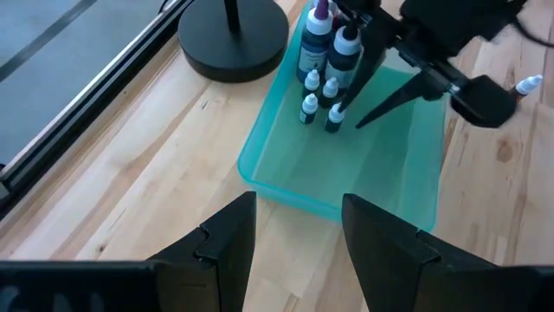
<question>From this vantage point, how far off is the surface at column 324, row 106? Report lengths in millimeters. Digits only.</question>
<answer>361</answer>
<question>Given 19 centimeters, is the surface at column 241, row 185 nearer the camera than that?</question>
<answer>no</answer>
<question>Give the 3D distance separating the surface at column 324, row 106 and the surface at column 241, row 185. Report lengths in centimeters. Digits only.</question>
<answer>14.7</answer>
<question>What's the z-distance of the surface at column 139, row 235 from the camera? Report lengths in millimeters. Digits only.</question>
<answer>297</answer>
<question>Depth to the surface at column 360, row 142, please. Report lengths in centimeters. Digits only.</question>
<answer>35.0</answer>
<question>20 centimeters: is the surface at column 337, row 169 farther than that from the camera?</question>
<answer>yes</answer>
